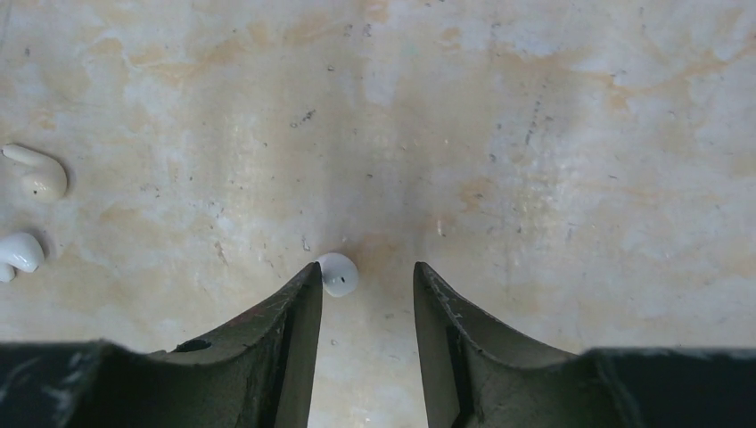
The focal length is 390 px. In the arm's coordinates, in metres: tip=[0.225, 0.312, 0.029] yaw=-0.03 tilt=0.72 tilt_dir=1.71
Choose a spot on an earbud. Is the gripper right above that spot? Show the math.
Earbud: at (45, 182)
Going straight down, the gripper lands at: (373, 260)
Gap right in the image ≈ -0.136 m
Gap up in the image ≈ 0.032 m
Image right, in the arm's axes = (cos(yaw), sin(yaw)) = (cos(-0.03), sin(-0.03)) = (1.000, -0.030)
Image up, in the arm's axes = (-sin(yaw), cos(yaw)) = (0.030, 1.000)
Move = gap right × image right + gap up × image up = -0.136 × (1.000, -0.030) + 0.032 × (0.030, 1.000) = (-0.135, 0.036) m
Target = tip + move = (0.225, 0.312) + (-0.135, 0.036) = (0.090, 0.348) m
Length of the move = √((-0.135)² + 0.036²) = 0.140 m
Lined up (within 0.02 m)? 0.140 ≥ 0.02, so no
